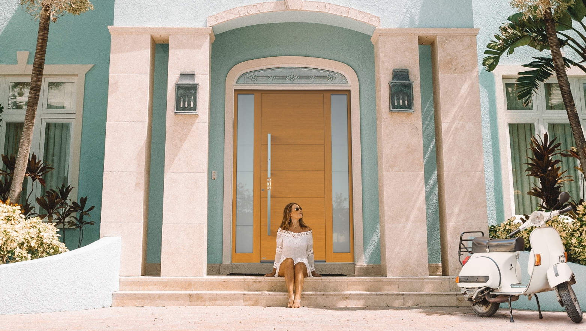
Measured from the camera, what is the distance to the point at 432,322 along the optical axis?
4.71 m

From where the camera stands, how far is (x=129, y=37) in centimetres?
650

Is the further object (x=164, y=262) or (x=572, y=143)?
(x=572, y=143)

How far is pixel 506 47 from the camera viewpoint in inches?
262

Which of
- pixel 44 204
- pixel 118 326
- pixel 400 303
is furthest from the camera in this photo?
pixel 44 204

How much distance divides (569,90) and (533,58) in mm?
1859

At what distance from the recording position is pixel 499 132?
7574 mm

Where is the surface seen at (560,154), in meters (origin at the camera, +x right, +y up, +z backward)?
(3.73, 0.16, -6.87)

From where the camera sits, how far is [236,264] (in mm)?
7148

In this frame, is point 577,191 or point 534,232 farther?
point 577,191

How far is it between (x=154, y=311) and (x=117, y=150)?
7.00 feet

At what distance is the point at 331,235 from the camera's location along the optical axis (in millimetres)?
7344

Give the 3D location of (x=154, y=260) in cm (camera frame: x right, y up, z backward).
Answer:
(-199, -136, -706)

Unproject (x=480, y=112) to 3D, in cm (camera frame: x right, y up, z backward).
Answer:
(264, 75, -692)

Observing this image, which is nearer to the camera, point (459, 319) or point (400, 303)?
point (459, 319)

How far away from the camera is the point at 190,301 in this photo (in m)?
5.72

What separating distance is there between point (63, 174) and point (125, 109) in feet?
6.92

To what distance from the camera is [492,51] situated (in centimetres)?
667

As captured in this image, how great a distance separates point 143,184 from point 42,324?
2.15 metres

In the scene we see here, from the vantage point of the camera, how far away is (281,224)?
21.0ft

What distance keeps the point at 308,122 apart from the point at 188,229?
255 cm

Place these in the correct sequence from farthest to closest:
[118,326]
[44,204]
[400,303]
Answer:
[44,204], [400,303], [118,326]

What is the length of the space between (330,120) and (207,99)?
205 centimetres
